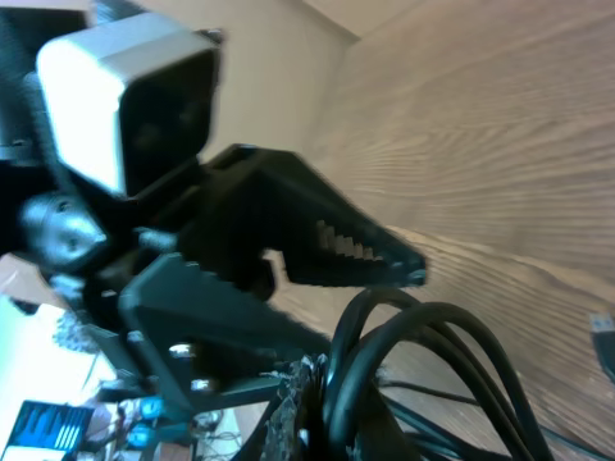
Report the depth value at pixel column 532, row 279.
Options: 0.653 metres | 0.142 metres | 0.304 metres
0.304 metres

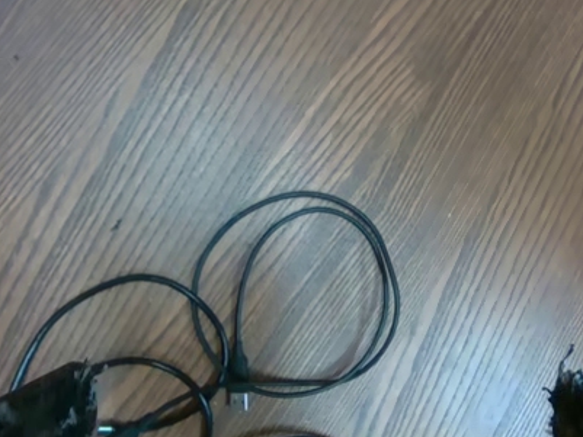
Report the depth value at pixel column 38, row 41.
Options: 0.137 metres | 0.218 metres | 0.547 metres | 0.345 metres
0.345 metres

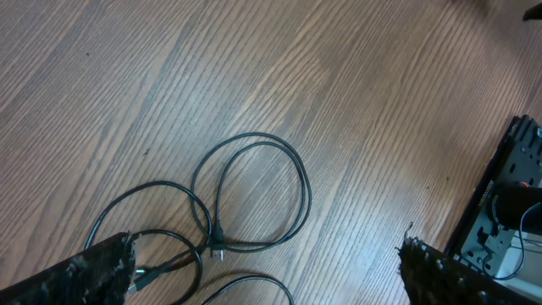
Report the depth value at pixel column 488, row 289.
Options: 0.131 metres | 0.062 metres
0.062 metres

